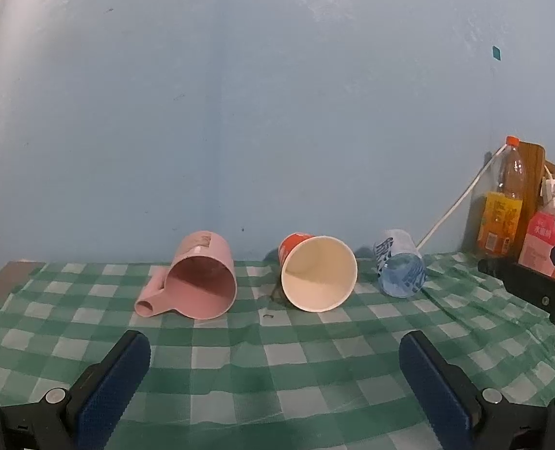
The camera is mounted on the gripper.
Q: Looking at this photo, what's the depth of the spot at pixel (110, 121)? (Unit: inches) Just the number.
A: 14.0
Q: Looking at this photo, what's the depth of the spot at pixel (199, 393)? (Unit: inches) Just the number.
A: 7.8
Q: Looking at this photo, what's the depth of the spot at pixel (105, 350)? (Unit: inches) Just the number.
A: 8.8
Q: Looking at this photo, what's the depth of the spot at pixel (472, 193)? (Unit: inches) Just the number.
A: 21.1
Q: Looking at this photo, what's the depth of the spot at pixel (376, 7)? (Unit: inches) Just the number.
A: 15.2
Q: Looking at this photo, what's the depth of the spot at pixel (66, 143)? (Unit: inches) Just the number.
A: 13.6
